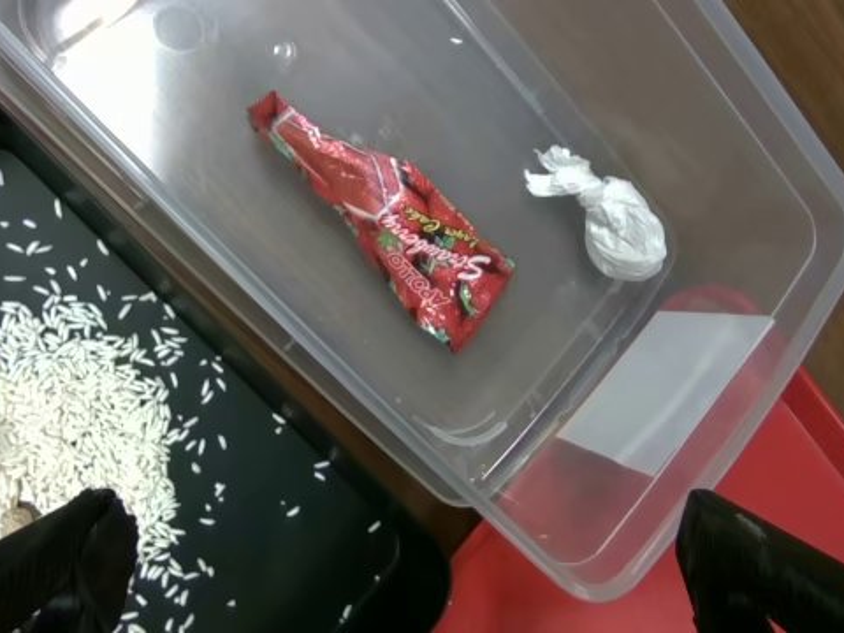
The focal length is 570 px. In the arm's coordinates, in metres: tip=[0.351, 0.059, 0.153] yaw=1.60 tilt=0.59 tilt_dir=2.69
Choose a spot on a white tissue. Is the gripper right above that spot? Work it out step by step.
White tissue: at (626, 248)
Going straight down, the gripper lands at: (295, 417)
Offset right in the image ≈ 0.150 m
Offset up in the image ≈ 0.079 m
Image right, in the arm's axes = (cos(yaw), sin(yaw)) = (cos(1.60), sin(1.60)) = (-0.029, 1.000)
Image up, in the arm's axes = (-sin(yaw), cos(yaw)) = (-1.000, -0.029)
Move = offset right × image right + offset up × image up = 0.150 × (-0.029, 1.000) + 0.079 × (-1.000, -0.029) = (-0.083, 0.148) m
New position = tip + move = (0.351, 0.059) + (-0.083, 0.148) = (0.268, 0.207) m
Length of the move = √((-0.083)² + 0.148²) = 0.170 m
Lined up (within 0.02 m)? 0.170 ≥ 0.02, so no
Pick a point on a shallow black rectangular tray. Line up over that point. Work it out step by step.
Shallow black rectangular tray: at (303, 565)
Going straight down, the gripper lands at: (295, 417)
Offset right in the image ≈ 0.005 m
Offset up in the image ≈ -0.064 m
Image right, in the arm's axes = (cos(yaw), sin(yaw)) = (cos(1.60), sin(1.60)) = (-0.029, 1.000)
Image up, in the arm's axes = (-sin(yaw), cos(yaw)) = (-1.000, -0.029)
Move = offset right × image right + offset up × image up = 0.005 × (-0.029, 1.000) + (-0.064) × (-1.000, -0.029) = (0.064, 0.007) m
New position = tip + move = (0.351, 0.059) + (0.064, 0.007) = (0.415, 0.066) m
Length of the move = √(0.064² + 0.007²) = 0.064 m
Lined up before moving (within 0.02 m)? 0.064 ≥ 0.02, so no
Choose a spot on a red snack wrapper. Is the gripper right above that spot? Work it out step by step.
Red snack wrapper: at (447, 269)
Going straight down, the gripper lands at: (295, 417)
Offset right in the image ≈ 0.066 m
Offset up in the image ≈ 0.066 m
Image right, in the arm's axes = (cos(yaw), sin(yaw)) = (cos(1.60), sin(1.60)) = (-0.029, 1.000)
Image up, in the arm's axes = (-sin(yaw), cos(yaw)) = (-1.000, -0.029)
Move = offset right × image right + offset up × image up = 0.066 × (-0.029, 1.000) + 0.066 × (-1.000, -0.029) = (-0.068, 0.064) m
New position = tip + move = (0.351, 0.059) + (-0.068, 0.064) = (0.283, 0.123) m
Length of the move = √((-0.068)² + 0.064²) = 0.093 m
Lined up (within 0.02 m)? 0.093 ≥ 0.02, so no
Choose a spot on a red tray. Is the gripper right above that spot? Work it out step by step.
Red tray: at (806, 480)
Going straight down, the gripper lands at: (295, 417)
Offset right in the image ≈ 0.301 m
Offset up in the image ≈ -0.045 m
Image right, in the arm's axes = (cos(yaw), sin(yaw)) = (cos(1.60), sin(1.60)) = (-0.029, 1.000)
Image up, in the arm's axes = (-sin(yaw), cos(yaw)) = (-1.000, -0.029)
Move = offset right × image right + offset up × image up = 0.301 × (-0.029, 1.000) + (-0.045) × (-1.000, -0.029) = (0.036, 0.302) m
New position = tip + move = (0.351, 0.059) + (0.036, 0.302) = (0.387, 0.361) m
Length of the move = √(0.036² + 0.302²) = 0.304 m
Lined up (within 0.02 m)? 0.304 ≥ 0.02, so no
